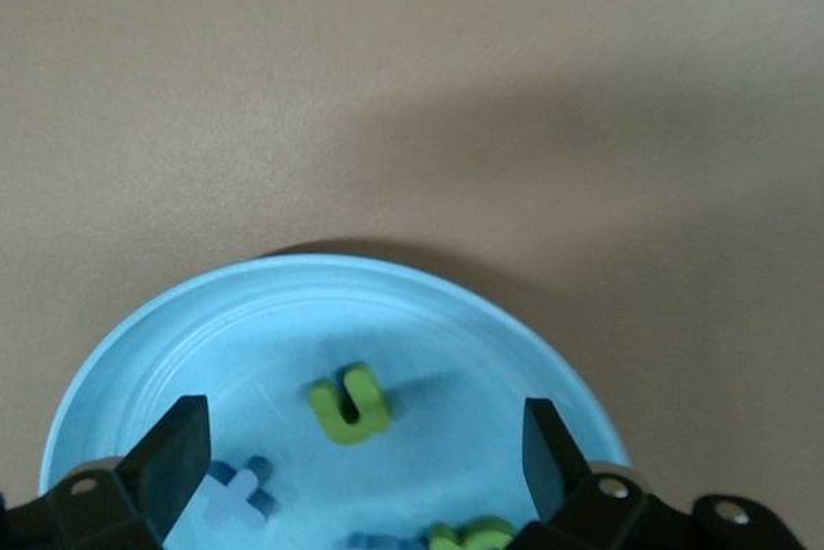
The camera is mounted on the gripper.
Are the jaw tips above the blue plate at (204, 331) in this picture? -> nope
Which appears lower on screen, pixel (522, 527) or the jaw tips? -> pixel (522, 527)
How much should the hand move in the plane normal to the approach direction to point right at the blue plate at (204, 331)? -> 0.058 meters left, 0.024 meters up
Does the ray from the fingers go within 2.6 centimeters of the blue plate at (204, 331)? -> nope
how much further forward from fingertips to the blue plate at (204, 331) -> 0.023 meters
